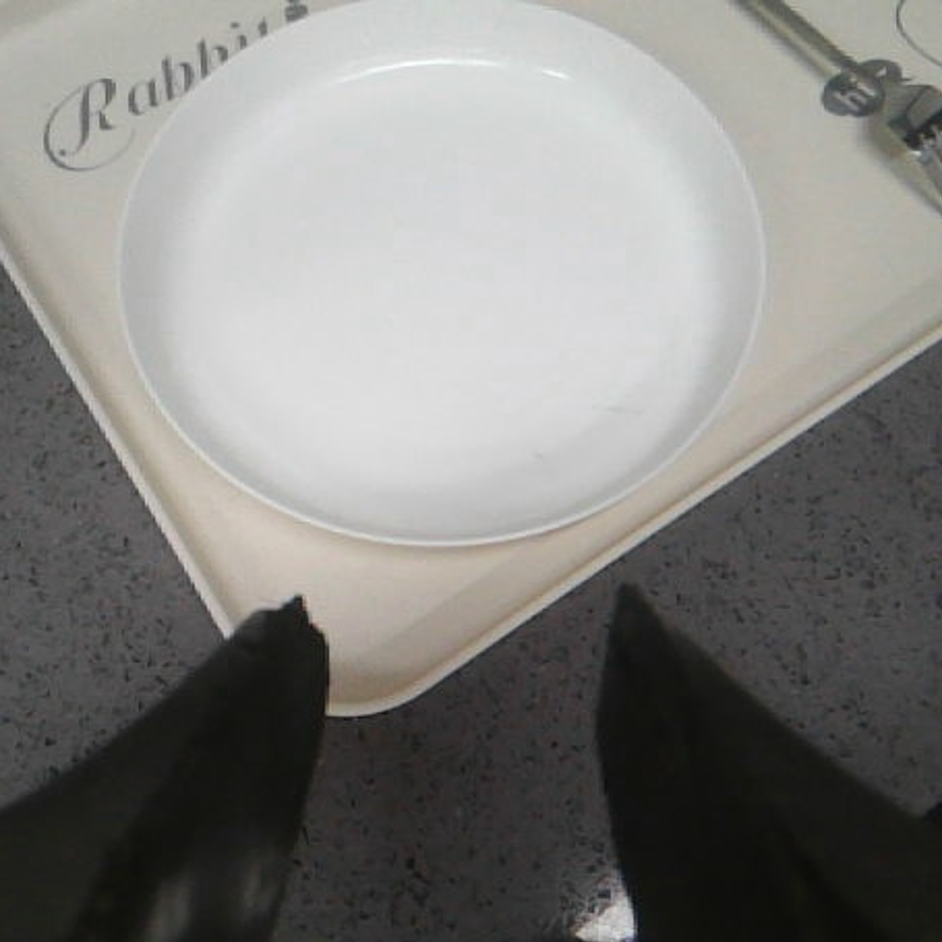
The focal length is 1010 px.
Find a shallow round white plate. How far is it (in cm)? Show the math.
Location: (444, 243)
Edge pixels: (121, 272), (762, 272)
Apparent span = 762 - 121 = 641 px
True span ≈ 18.5 cm
Distance from the camera = focal length · true span / apparent span = 1010 · 18.5 / 641 = 29.1 cm
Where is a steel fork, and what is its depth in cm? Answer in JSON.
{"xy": [922, 114], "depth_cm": 32.4}
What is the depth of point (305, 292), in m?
0.306
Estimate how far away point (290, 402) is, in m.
0.292
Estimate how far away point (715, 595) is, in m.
0.273
